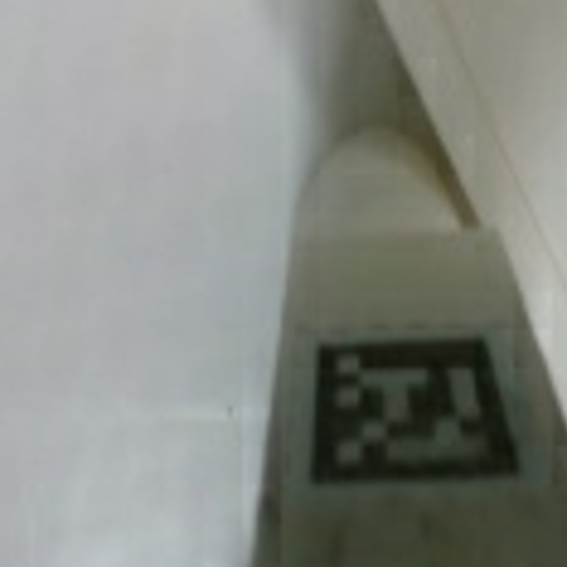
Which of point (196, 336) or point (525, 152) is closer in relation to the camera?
point (525, 152)

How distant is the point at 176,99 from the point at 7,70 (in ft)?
0.093

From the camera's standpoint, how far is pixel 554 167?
11.4cm

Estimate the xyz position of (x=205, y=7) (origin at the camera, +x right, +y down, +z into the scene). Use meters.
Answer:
(-0.013, -0.027, 0.136)

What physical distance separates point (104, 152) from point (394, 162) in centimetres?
5.2

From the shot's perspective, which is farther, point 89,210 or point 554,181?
point 89,210

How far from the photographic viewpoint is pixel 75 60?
0.138 meters

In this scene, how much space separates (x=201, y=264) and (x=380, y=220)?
0.131 ft

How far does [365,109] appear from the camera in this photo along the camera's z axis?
5.47 inches

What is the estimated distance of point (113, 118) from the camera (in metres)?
0.139

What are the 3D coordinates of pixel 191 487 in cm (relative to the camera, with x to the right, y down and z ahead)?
(-1.8, 2.3, 15.3)

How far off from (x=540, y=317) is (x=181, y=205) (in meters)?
0.065

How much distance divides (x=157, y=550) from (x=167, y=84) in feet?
0.172

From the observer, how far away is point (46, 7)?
5.36 inches

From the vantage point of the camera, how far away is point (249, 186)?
142mm

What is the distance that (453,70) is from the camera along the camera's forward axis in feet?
0.363

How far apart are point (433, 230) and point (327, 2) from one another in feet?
0.108

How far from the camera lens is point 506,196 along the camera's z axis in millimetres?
114

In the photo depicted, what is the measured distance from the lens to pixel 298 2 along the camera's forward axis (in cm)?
13.6

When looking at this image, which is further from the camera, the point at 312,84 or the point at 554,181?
the point at 312,84

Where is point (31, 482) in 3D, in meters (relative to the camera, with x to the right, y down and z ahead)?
(-0.048, 0.021, 0.152)
